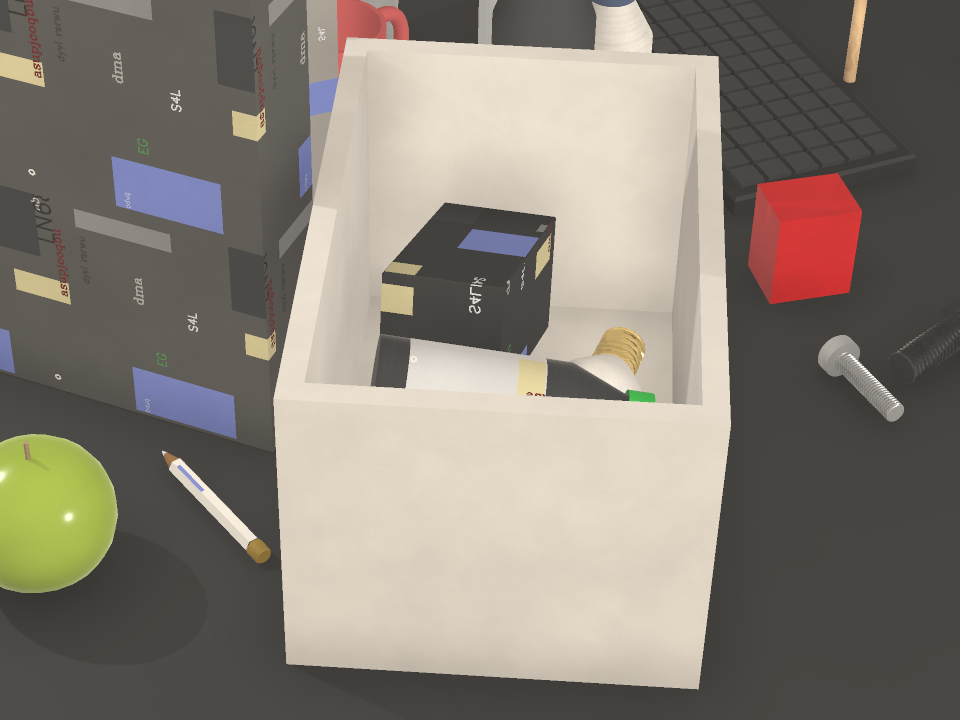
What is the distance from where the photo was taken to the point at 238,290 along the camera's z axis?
1.154 meters

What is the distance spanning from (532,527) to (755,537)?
0.614ft

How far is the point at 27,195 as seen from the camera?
3.845 feet

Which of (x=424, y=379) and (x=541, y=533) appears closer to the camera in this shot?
(x=541, y=533)

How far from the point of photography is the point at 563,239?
128.6 centimetres

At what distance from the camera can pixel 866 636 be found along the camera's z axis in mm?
1124

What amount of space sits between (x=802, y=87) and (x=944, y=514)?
38.5 cm

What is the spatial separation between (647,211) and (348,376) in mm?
197

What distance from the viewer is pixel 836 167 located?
1412mm

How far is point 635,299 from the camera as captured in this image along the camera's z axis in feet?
4.298

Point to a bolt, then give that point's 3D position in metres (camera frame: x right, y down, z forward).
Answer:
(848, 365), at (0.205, 0.003, 1.262)

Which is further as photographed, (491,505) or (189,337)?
(189,337)

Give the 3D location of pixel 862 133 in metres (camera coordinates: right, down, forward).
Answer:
(0.242, -0.143, 1.436)

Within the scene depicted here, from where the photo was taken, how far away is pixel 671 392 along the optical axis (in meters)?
1.260

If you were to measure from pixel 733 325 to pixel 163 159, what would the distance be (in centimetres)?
36.7

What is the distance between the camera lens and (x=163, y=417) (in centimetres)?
123.5

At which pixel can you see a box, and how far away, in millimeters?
(473, 280), 1154 millimeters

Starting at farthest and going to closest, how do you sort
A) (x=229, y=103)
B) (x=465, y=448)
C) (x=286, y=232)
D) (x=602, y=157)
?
(x=602, y=157)
(x=286, y=232)
(x=229, y=103)
(x=465, y=448)

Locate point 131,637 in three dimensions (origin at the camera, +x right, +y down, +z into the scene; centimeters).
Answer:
(-17.1, 13.6, 111.3)
